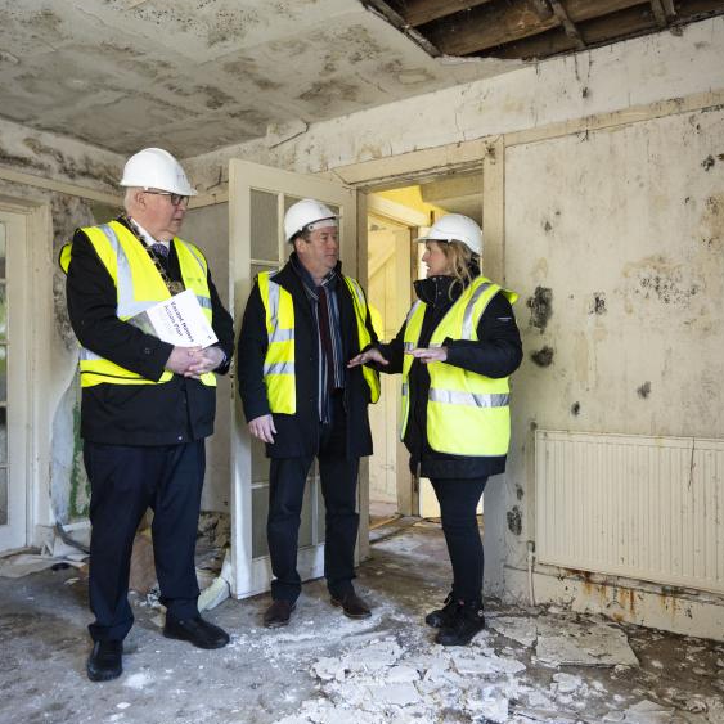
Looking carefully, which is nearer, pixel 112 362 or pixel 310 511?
pixel 112 362

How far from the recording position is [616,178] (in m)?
2.71

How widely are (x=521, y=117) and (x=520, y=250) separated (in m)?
0.59

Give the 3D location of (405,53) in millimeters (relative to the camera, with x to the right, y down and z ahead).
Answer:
(183, -1294, 2799)

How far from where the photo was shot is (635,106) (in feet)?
8.75

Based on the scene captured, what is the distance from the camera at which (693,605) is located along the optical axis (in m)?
2.56

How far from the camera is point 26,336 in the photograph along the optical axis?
149 inches

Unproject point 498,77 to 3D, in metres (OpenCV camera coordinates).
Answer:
(0.61, -1.28, 3.01)

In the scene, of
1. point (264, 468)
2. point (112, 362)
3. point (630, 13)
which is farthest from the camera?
point (264, 468)

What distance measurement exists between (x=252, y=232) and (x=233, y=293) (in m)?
0.30

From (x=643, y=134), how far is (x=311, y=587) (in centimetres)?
241

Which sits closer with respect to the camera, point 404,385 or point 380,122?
point 404,385

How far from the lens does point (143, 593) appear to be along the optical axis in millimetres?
3005

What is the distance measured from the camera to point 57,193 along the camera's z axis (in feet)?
12.5

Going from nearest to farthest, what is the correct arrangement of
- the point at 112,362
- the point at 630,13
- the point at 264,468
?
the point at 112,362 < the point at 630,13 < the point at 264,468

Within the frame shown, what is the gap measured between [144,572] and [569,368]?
6.86 feet

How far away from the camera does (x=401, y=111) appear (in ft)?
10.9

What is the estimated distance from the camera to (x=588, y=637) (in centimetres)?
255

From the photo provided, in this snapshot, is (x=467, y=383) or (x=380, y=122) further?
(x=380, y=122)

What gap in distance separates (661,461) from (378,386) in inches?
45.9

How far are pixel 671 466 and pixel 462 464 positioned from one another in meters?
0.86

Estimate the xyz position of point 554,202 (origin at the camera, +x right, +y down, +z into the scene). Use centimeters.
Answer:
(82, -68, 285)

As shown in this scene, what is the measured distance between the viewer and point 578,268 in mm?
2799
